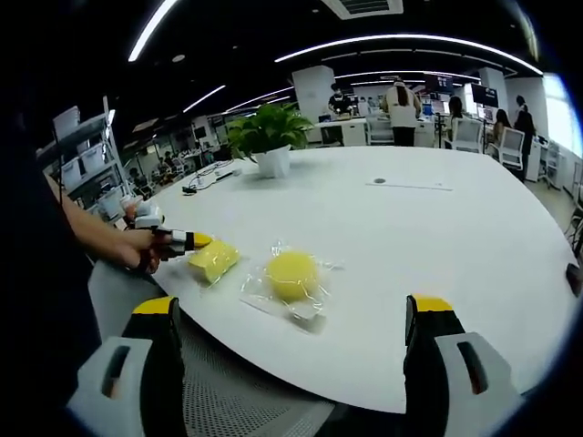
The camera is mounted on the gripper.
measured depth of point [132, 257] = 26.2 centimetres
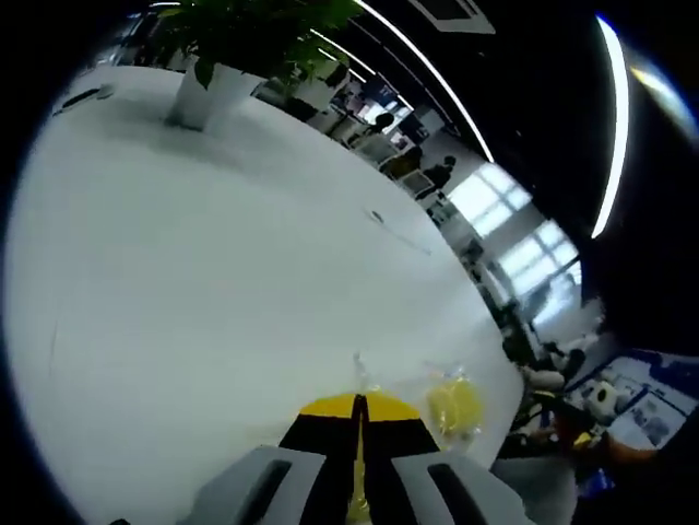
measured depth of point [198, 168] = 21.3 centimetres
